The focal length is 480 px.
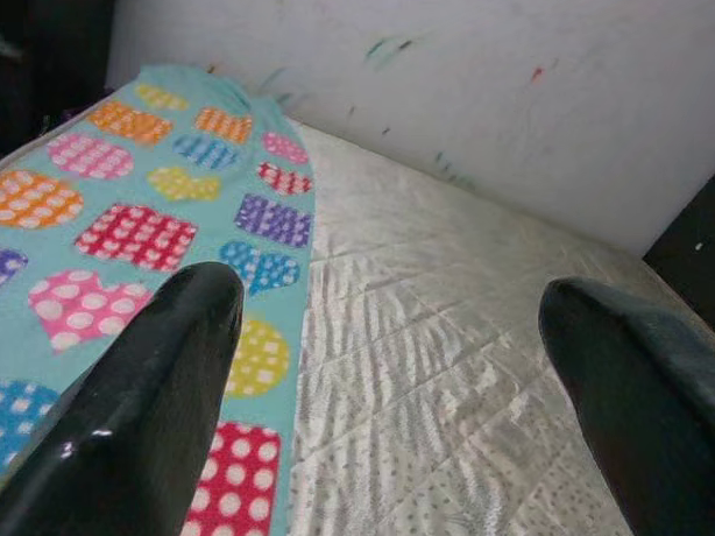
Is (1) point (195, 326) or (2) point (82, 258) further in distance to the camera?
(2) point (82, 258)

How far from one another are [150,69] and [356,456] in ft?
3.430

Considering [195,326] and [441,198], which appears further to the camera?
[441,198]

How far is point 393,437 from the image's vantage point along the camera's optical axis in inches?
22.31

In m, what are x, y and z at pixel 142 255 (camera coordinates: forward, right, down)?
(0.642, -0.292, -0.017)

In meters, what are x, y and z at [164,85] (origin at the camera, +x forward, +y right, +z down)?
(1.097, -0.451, -0.427)

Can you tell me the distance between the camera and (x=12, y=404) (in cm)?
42.4

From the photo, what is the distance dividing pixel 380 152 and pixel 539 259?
57.0 cm

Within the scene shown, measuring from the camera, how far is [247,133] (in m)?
1.090

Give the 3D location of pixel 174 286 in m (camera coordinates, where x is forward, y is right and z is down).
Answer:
(0.085, -0.033, 0.003)

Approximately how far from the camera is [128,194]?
0.735m

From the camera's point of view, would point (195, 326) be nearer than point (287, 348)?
Yes

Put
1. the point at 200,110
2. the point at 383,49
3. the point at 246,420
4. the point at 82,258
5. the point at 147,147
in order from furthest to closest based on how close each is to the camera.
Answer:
the point at 383,49 > the point at 200,110 > the point at 147,147 > the point at 82,258 > the point at 246,420

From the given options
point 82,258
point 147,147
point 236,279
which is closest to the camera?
point 236,279

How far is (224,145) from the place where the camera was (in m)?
1.001

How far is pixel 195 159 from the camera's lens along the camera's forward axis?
0.903 m

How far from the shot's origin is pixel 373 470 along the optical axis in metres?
0.520

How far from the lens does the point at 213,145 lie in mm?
981

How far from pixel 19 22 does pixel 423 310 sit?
954mm

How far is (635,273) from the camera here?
59.13 inches

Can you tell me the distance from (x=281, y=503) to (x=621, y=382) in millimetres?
442

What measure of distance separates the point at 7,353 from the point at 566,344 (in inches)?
21.03

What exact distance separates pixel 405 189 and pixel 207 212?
625 mm
